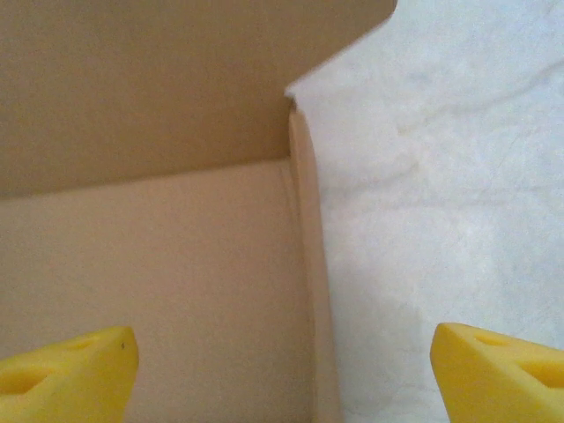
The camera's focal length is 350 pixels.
Which is the more faraway one, the box floor at column 159, row 264 or point column 235, row 130?
a. the box floor at column 159, row 264 b. point column 235, row 130
=> a
What's the camera's distance to point column 512, row 228?
a. 17 centimeters b. 30 centimeters
=> a
Point column 28, row 137 — depth?
a. 38 centimeters b. 83 centimeters c. 17 centimeters d. 8 centimeters
=> c
